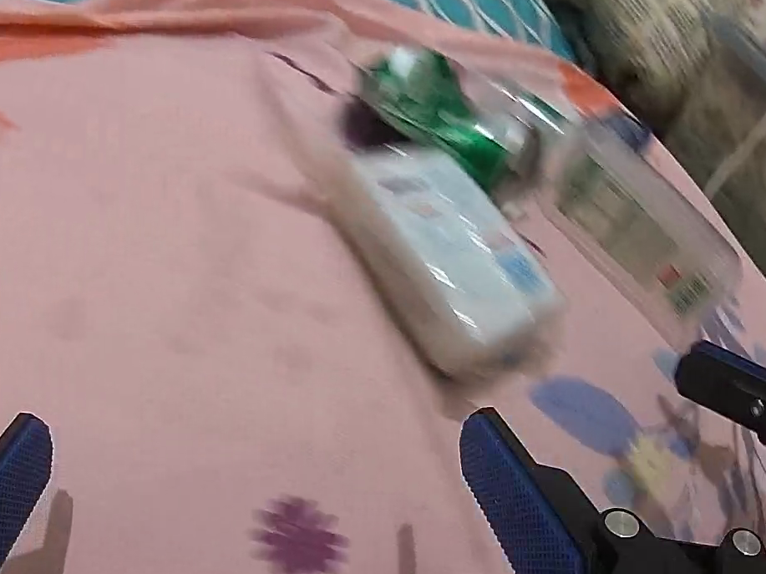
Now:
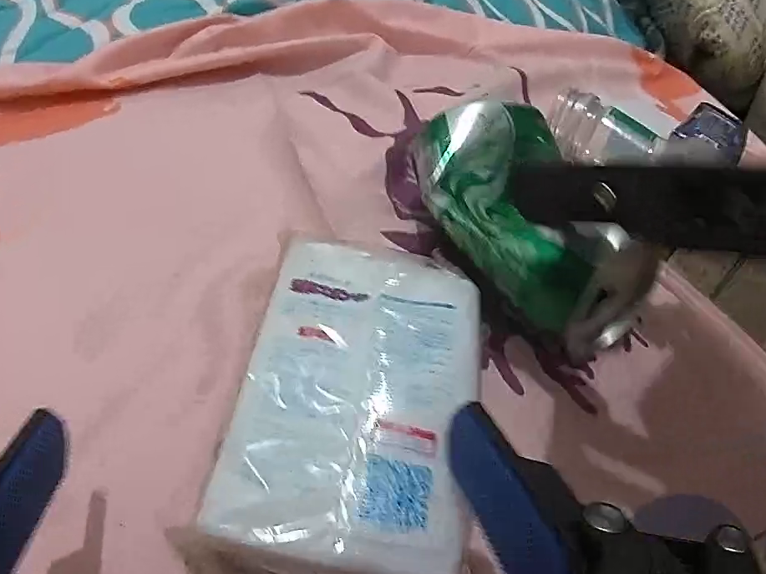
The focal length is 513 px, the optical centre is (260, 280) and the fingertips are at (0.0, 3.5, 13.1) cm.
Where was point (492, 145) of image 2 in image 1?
[426, 81]
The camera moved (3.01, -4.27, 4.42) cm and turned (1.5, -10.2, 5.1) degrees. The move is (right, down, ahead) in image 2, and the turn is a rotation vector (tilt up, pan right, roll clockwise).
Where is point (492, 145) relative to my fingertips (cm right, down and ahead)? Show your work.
Match in image 1: (426, 81)
Lens distortion: too large to triangulate
Estimated depth ≈ 17.8 cm
Right of the camera ≈ 8.9 cm
Down from the camera ≈ -5.2 cm
Offset = (right, down, depth) − fingertips = (8.9, -5.2, 17.8) − (0.0, 3.5, 13.1) = (8.9, -8.7, 4.7) cm
Between the fingers? no
